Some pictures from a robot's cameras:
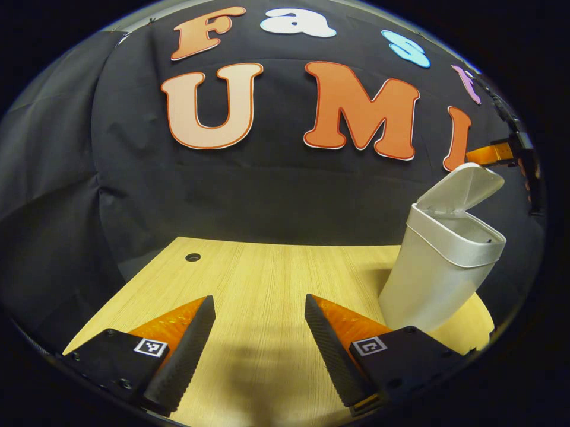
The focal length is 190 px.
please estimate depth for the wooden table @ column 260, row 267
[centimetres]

33.7 cm.

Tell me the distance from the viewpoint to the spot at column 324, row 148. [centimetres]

30.2 cm.

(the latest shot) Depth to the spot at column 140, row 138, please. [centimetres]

28.6 cm.

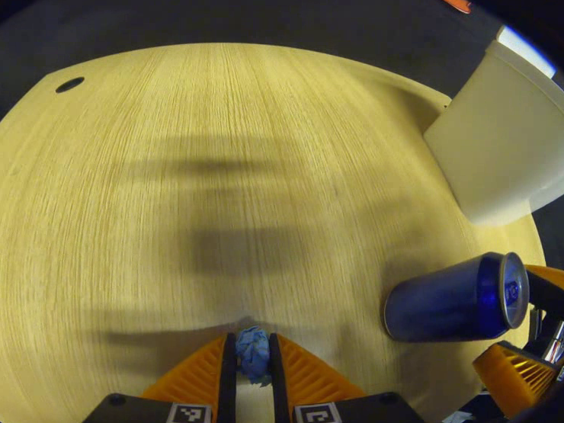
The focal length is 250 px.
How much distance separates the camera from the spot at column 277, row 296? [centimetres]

14.7 cm.

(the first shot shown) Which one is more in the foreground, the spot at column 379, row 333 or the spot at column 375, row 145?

The spot at column 379, row 333.

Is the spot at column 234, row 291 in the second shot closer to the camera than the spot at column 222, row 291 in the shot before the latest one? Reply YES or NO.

YES.

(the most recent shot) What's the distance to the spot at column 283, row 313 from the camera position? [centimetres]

14.3 cm.

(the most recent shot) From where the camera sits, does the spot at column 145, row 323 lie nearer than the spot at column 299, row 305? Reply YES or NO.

YES.

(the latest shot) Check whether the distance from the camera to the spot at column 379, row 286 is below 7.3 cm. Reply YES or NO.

NO.

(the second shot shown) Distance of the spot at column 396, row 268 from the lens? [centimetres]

18.2 cm.

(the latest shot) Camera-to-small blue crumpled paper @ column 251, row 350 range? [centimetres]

10.0 cm.

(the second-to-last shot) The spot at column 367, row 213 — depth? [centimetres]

36.2 cm.

